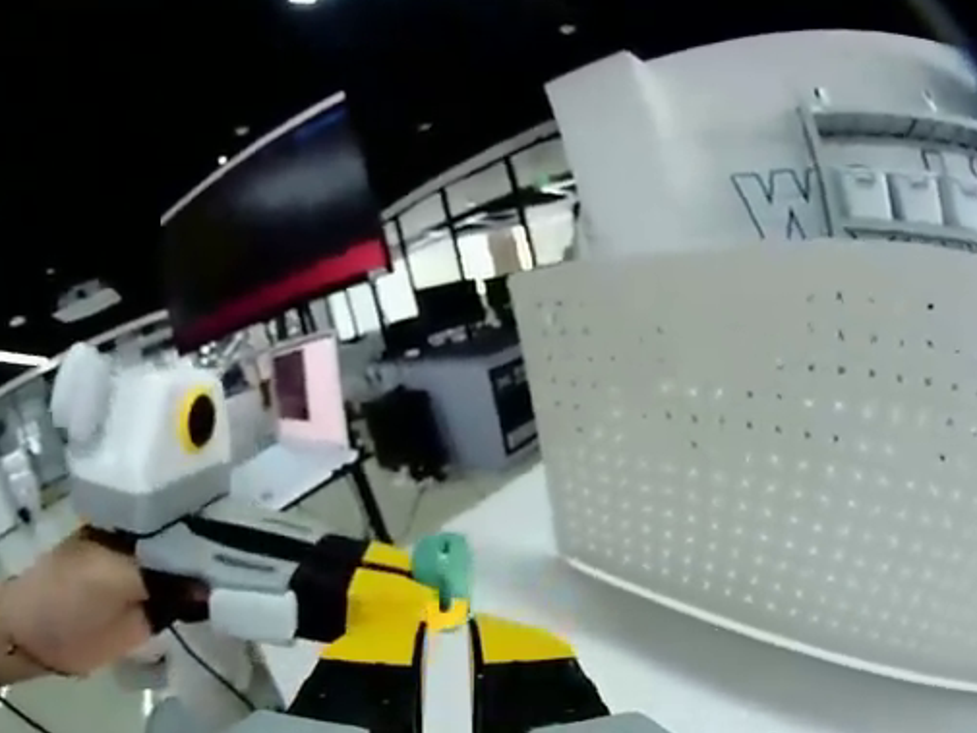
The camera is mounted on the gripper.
- Width of the green knob at (440, 565) please.
- 0.9 inches
- Which is further off, the table at (674, 662) or the mounting plate at (786, 451)?
- The table
